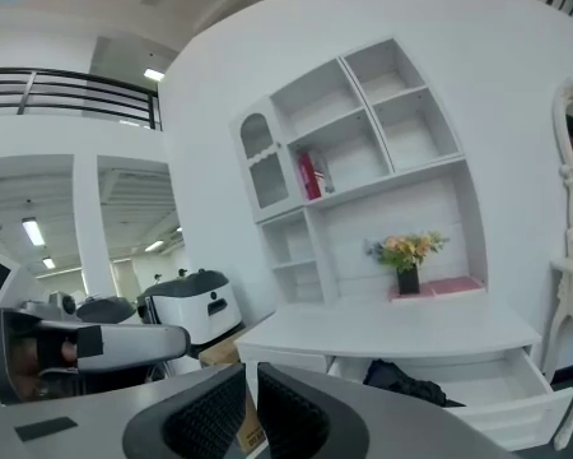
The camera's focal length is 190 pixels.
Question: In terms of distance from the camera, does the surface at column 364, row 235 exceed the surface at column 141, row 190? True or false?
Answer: false

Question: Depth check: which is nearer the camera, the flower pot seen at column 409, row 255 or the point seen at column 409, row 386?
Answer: the point seen at column 409, row 386

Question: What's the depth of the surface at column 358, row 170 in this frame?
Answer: 101.5 cm

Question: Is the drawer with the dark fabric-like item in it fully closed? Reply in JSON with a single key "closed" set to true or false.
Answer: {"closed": false}

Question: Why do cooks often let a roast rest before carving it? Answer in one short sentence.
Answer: Resting helps the meat keep more of its juices when it is cut.

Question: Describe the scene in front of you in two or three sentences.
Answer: A white desk with a tall shelving unit stands against a white wall, with a flower arrangement in a dark container on the desktop and a dark, crumpled item in an open drawer. Dark gripper fingers show at the bottom of the view, and robotic equipment is on the left. Behind it are large openings, ceiling lights and a black railing higher up.

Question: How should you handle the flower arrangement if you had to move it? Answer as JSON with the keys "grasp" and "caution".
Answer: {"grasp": "Hold the dark container around its sides, below the blooms", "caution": "Keep it upright, move slowly and avoid squeezing the flowers or leaves"}

